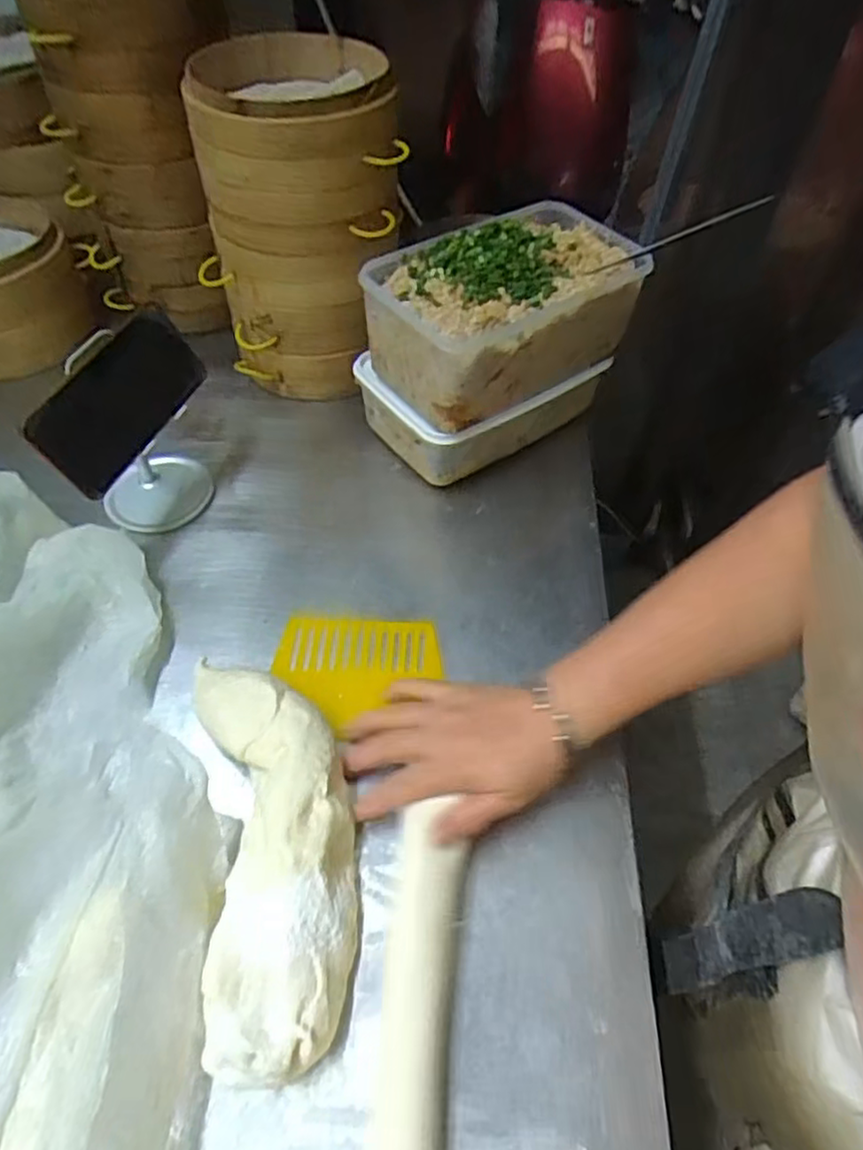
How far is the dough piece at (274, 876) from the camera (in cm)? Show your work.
Opposite edges: (263, 672), (271, 1086)
Real span ≈ 25.9 cm
Span in the image = sqrt((271 - 263)^2 + (1086 - 672)^2) = 414 px
Focal length ≈ 670 px
Distance = focal length * real span / span in the image = 670 * 25.9 / 414 = 41.9 cm
